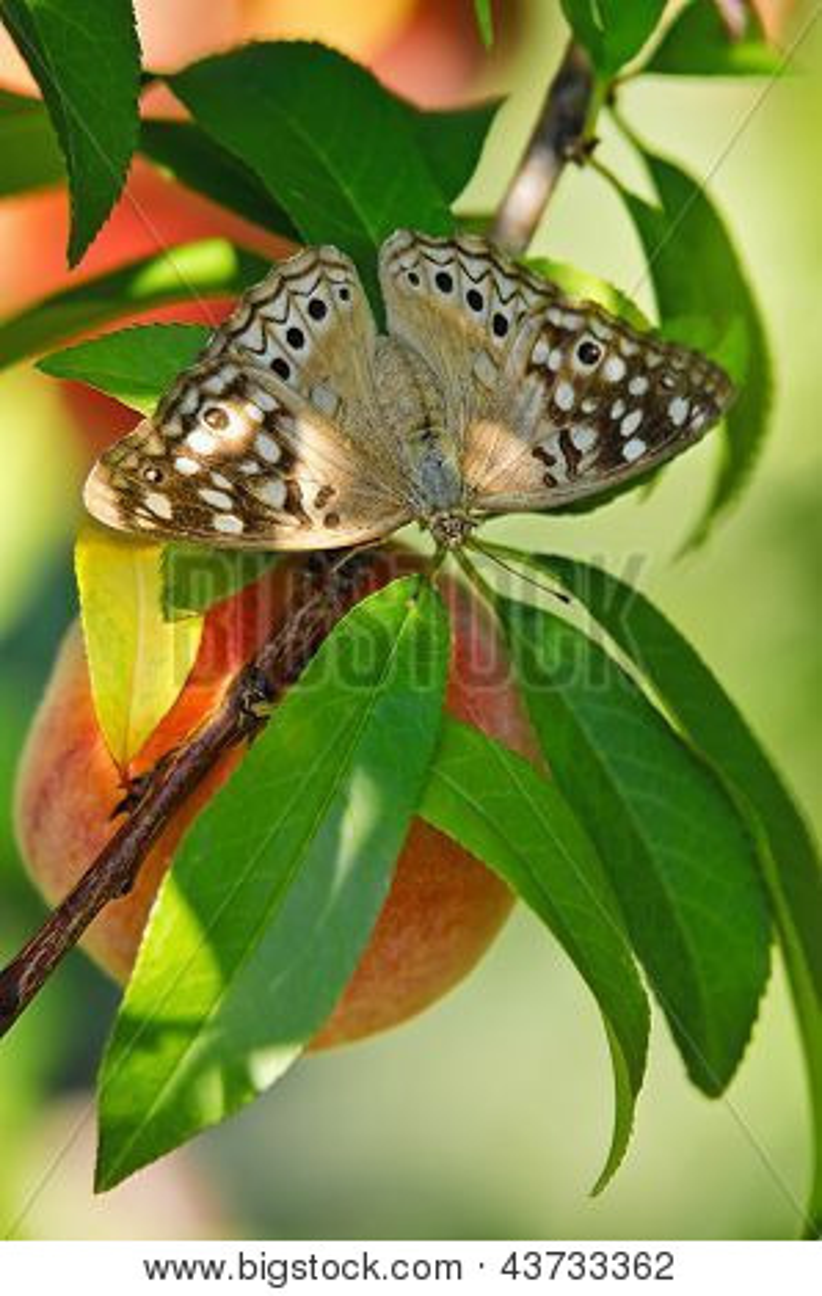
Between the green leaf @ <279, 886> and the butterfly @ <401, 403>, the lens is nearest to the green leaf.
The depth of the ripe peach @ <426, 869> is 30 cm.
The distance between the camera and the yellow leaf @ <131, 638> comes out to 29 cm.
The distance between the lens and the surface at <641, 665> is 30 cm.
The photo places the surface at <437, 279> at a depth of 29 cm.
